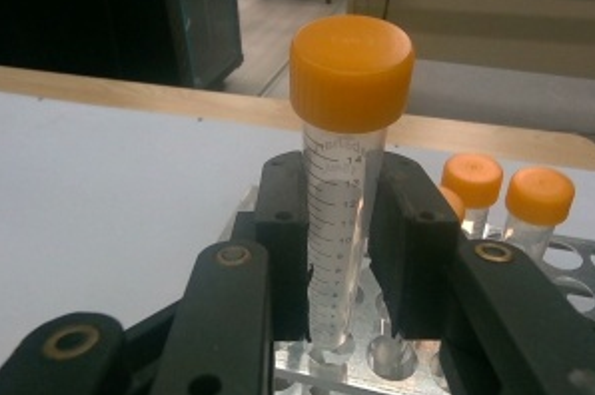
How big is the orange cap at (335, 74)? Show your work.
Physical size ≈ 1.8 cm
Edges: (290, 74), (410, 74)
Apparent size = 410 − 290 = 120 px
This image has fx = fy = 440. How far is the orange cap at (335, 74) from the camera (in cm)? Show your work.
Depth = focal length × physical size / apparent size = 440 × 1.8 / 120 = 6.6 cm
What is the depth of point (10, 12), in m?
1.183
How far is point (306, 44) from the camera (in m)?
0.063
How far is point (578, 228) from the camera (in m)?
0.316
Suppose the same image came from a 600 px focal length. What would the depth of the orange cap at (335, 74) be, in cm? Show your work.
Depth = focal length × physical size / apparent size = 600 × 1.8 / 120 = 9.0 cm
